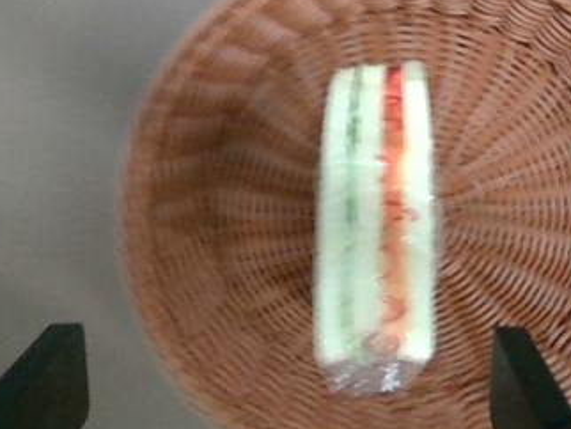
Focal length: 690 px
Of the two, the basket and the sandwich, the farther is the basket.
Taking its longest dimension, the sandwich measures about six inches.
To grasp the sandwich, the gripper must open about two inches.
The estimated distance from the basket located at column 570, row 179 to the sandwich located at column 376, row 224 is five inches.
